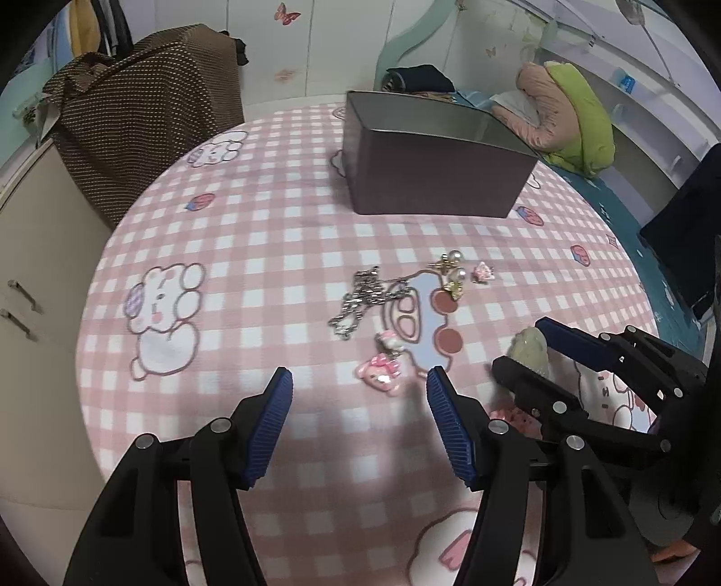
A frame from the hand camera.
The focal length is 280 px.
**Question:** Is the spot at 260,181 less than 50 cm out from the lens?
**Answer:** yes

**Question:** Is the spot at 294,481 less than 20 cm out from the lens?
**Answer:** yes

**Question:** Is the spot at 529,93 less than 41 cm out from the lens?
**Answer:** no

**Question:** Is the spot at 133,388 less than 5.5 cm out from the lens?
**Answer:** no

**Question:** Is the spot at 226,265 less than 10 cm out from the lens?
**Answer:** no

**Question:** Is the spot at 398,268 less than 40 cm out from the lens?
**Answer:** yes

